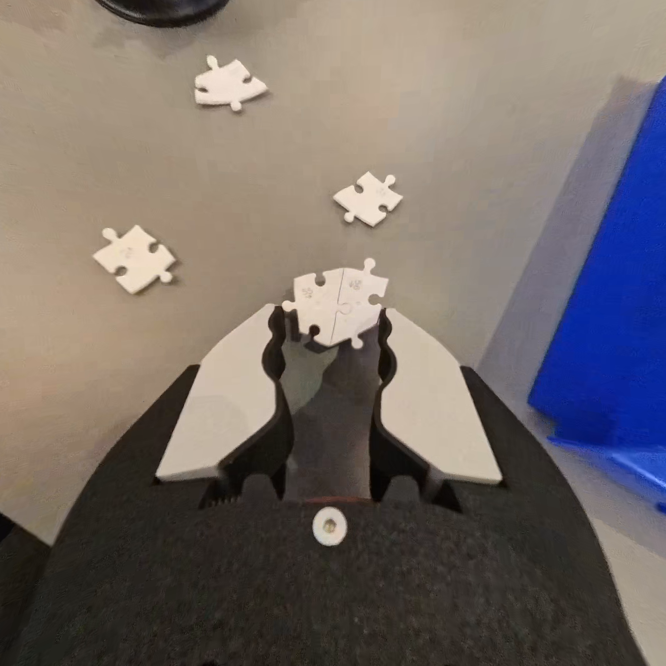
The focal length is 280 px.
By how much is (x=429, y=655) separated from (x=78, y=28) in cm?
29.0

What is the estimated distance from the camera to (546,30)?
0.20m

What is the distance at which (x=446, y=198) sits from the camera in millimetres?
170

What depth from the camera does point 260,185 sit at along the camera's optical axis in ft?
0.52

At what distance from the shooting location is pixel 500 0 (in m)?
0.20

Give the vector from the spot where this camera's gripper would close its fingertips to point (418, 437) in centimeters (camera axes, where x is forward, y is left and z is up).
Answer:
(-7.4, -2.1, -3.6)

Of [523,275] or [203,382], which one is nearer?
[203,382]

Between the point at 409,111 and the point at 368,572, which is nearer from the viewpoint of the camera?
the point at 368,572

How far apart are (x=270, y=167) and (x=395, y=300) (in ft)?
0.34

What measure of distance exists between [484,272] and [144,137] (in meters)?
0.20

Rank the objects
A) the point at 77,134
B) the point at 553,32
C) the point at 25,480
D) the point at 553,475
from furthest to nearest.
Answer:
the point at 553,32, the point at 77,134, the point at 25,480, the point at 553,475

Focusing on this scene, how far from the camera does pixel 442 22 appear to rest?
7.47 inches

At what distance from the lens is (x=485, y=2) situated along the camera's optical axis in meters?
0.20

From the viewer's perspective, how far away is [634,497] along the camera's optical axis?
154mm

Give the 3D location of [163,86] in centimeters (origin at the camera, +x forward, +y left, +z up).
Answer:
(15.8, 9.6, 14.0)

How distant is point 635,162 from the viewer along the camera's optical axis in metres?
0.18

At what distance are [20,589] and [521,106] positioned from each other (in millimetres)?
382

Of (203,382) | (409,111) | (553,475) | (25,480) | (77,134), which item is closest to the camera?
(553,475)

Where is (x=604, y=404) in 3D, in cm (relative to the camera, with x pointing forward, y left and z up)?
(11.1, -10.8, -2.8)

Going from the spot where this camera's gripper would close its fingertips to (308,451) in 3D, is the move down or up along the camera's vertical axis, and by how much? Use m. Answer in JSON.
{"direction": "down", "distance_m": 0.069}

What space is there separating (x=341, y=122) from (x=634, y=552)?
291 millimetres

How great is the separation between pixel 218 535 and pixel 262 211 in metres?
0.15

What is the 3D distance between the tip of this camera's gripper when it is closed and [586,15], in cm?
29.9

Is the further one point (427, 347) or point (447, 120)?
point (447, 120)

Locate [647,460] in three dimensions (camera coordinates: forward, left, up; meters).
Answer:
(0.106, -0.119, -0.048)

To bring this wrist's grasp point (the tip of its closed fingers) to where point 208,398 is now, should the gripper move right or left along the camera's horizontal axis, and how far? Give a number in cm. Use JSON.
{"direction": "left", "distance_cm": 3.4}

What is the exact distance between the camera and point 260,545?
0.05 metres
